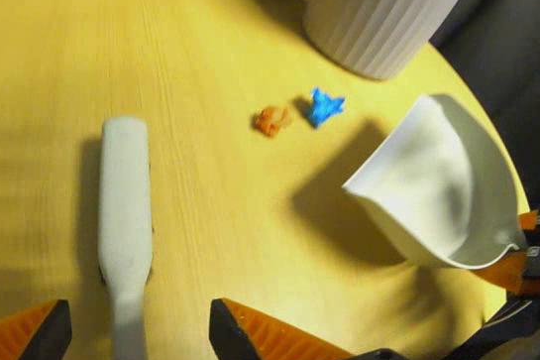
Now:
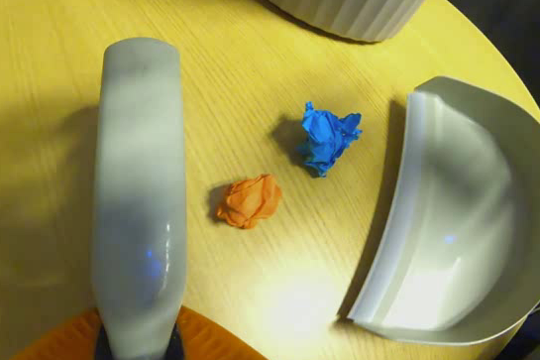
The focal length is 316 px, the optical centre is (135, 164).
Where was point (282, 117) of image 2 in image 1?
[300, 96]
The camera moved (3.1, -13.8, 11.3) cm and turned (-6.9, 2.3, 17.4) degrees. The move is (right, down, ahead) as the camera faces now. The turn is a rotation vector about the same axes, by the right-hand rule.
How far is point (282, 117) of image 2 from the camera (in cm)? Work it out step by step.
Same point in image 1: (300, 96)
Lens distortion: too large to triangulate
Depth ≈ 20.3 cm
